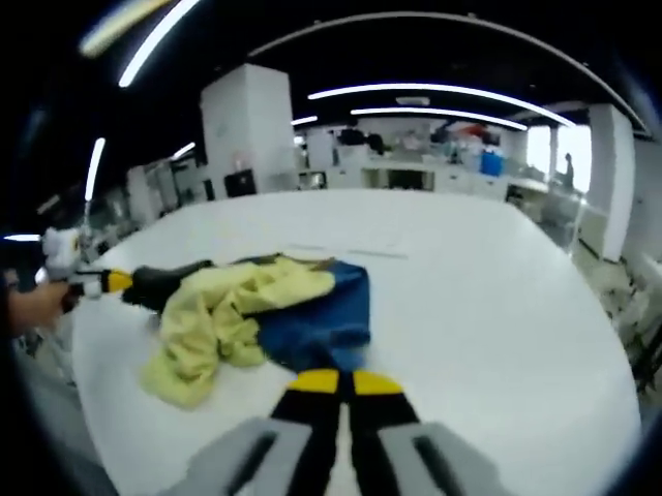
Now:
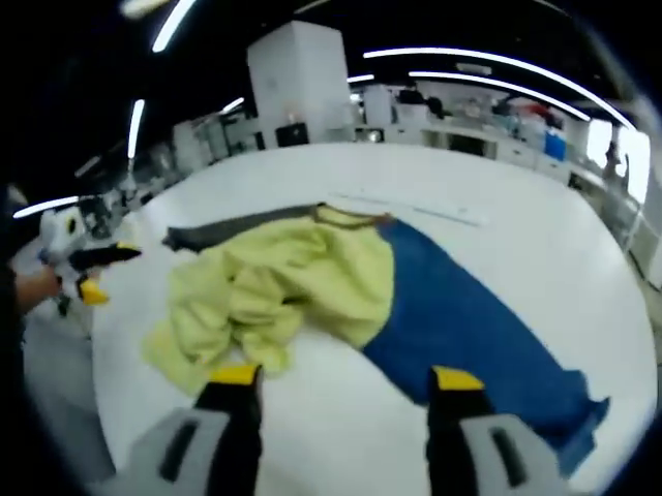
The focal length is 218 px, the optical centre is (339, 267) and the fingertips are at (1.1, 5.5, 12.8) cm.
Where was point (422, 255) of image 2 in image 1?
[356, 286]
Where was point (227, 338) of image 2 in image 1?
[216, 359]
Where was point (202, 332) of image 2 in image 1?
[197, 357]
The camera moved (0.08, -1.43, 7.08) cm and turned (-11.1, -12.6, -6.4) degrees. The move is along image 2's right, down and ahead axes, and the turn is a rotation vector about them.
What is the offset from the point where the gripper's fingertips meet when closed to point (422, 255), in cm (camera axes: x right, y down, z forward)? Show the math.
In image 1: (356, 286)
Lens distortion: too large to triangulate
Estimated depth ~ 23.8 cm
Right of the camera ~ 9.5 cm
Down from the camera ~ -1.4 cm
Offset = (right, down, depth) - fingertips = (9.5, -1.4, 23.8) - (1.1, 5.5, 12.8) = (8.4, -6.9, 11.0) cm
Would the fingertips close on that exact spot? no
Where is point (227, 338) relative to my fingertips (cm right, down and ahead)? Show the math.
In image 1: (216, 359)
Lens distortion: too large to triangulate
Estimated depth ~ 16.6 cm
Right of the camera ~ -9.9 cm
Down from the camera ~ 6.2 cm
Offset = (right, down, depth) - fingertips = (-9.9, 6.2, 16.6) - (1.1, 5.5, 12.8) = (-11.0, 0.7, 3.8) cm
Would the fingertips close on that exact spot? no
